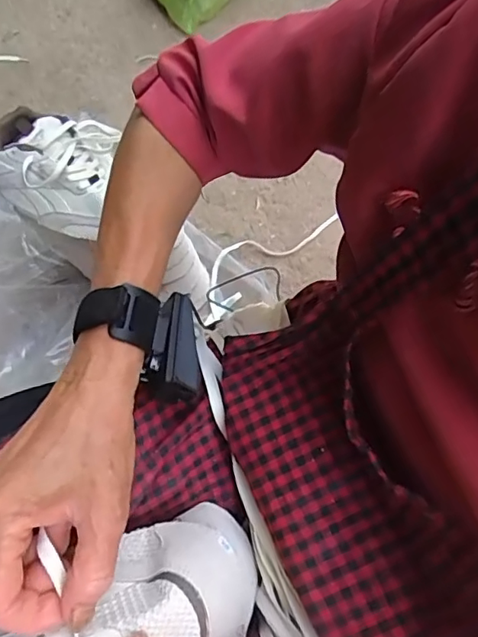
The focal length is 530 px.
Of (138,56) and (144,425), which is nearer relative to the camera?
(144,425)

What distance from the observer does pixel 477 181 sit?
21.8 cm

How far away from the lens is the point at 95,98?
93.3cm

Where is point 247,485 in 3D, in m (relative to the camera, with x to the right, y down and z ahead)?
(0.004, 0.104, 0.345)

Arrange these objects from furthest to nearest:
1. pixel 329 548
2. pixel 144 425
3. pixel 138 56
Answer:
pixel 138 56
pixel 144 425
pixel 329 548

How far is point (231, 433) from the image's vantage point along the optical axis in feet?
1.13

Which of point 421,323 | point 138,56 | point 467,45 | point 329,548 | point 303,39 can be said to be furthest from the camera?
point 138,56

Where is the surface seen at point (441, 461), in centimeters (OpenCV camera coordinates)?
(9.3, 6.5, 25.6)

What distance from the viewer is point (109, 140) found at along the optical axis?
650mm

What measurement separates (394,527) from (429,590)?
0.105 feet

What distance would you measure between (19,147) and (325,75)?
46.2cm

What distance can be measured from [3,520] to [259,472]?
0.484 ft

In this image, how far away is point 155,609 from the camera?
288 mm

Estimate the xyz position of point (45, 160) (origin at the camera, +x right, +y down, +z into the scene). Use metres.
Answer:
(-0.237, -0.194, 0.617)

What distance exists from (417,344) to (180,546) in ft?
0.58

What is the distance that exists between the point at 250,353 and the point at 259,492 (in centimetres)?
8.4

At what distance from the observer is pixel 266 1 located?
3.414 feet

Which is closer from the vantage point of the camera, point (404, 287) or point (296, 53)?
point (404, 287)

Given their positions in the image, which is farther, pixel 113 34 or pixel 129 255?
pixel 113 34

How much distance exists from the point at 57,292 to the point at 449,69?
2.227 ft

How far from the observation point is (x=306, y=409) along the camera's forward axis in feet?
1.10

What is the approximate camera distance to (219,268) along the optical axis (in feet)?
2.69

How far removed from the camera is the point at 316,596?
1.028ft
